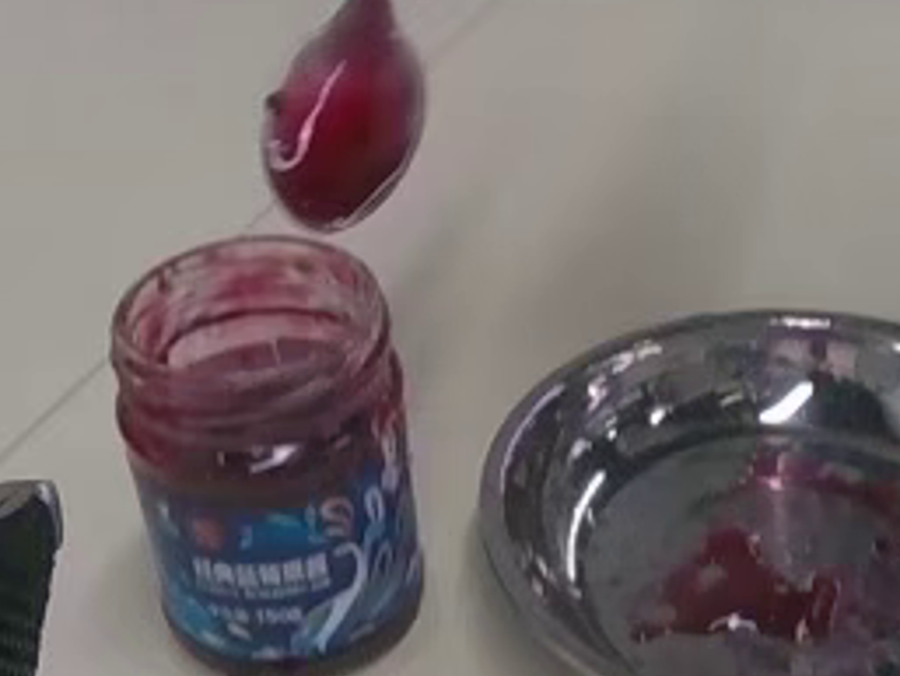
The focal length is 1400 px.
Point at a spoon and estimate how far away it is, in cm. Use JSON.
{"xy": [344, 113], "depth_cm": 30.2}
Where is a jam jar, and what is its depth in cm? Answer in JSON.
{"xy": [260, 380], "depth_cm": 24.4}
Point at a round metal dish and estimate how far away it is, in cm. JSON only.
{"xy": [835, 446], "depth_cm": 31.9}
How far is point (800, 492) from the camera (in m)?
0.310
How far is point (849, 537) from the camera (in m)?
0.299
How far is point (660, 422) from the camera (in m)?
0.324
